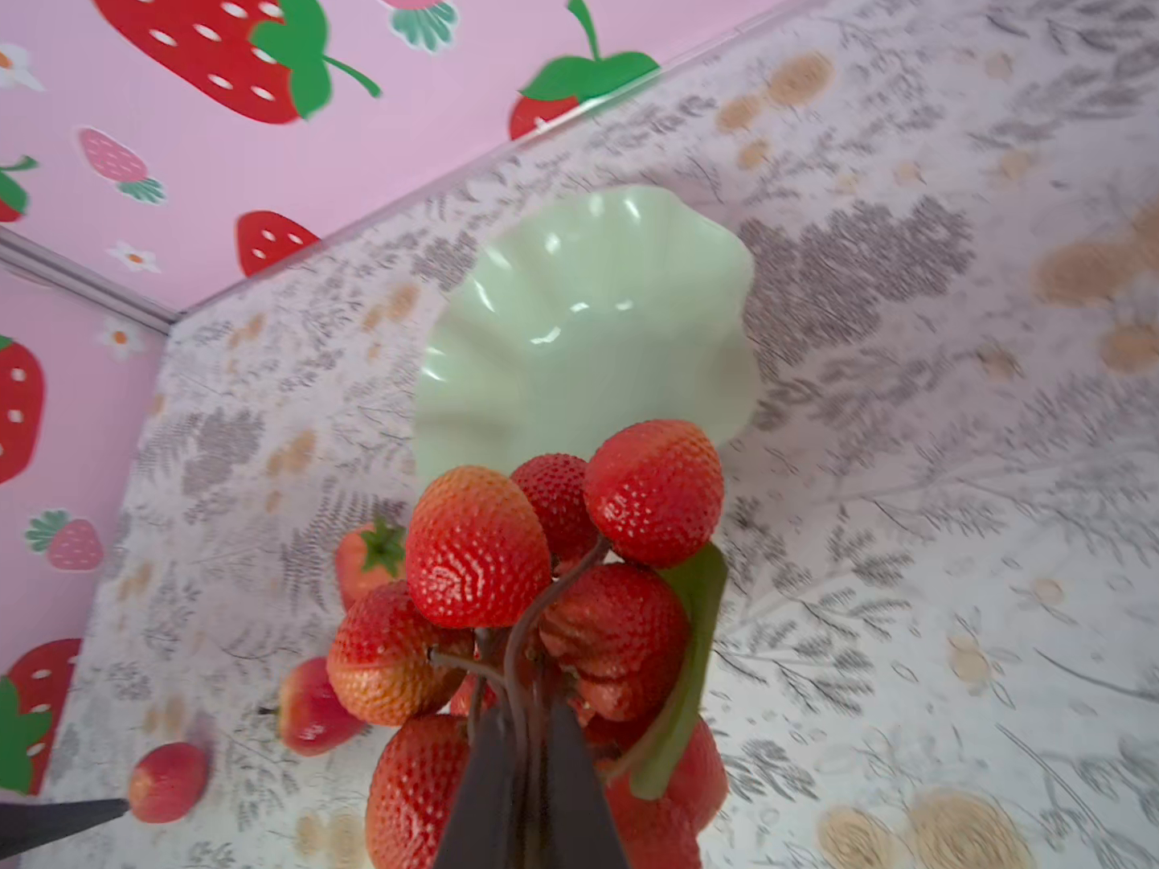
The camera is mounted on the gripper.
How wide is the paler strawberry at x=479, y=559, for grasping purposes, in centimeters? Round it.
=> My estimate is 3 cm.
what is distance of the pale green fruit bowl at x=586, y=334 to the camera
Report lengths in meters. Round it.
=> Close to 0.39 m.
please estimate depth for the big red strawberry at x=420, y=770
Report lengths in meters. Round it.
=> 0.11 m.
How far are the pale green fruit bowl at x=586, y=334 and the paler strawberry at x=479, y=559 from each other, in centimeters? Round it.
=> 29 cm or so.
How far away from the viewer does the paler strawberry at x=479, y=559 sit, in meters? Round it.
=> Looks like 0.11 m.
